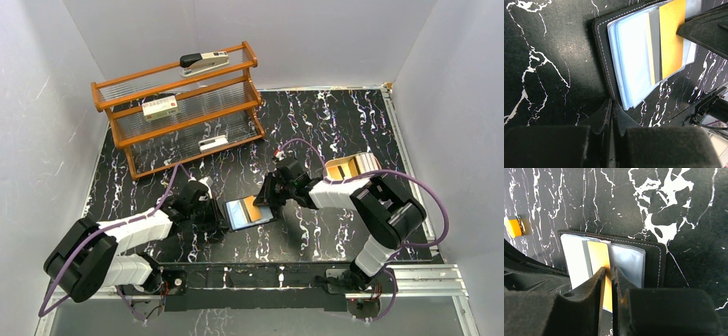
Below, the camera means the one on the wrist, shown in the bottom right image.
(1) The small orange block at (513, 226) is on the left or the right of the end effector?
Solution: Left
